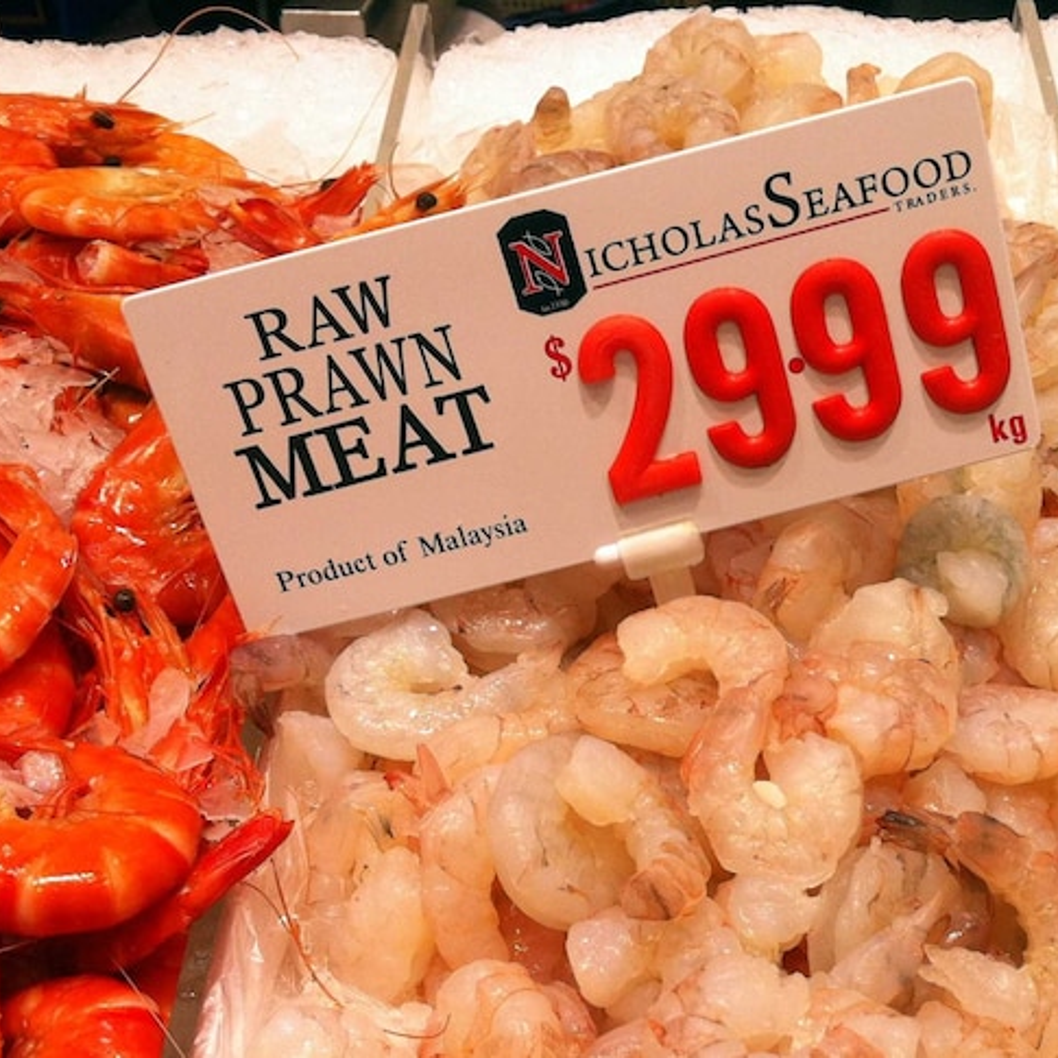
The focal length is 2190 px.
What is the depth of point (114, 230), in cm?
63.7
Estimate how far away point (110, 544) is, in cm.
56.2
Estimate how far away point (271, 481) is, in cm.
49.8
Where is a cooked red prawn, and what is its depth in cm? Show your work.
Pixel: (149, 526)
Edges: (118, 446), (186, 627)
Span in pixels = sqrt((186 - 118)^2 + (627 - 446)^2) = 193 px
True span: about 5.0 cm
Distance from the camera = focal length * true span / span in pixels = 2190 * 5.0 / 193 = 56.7 cm
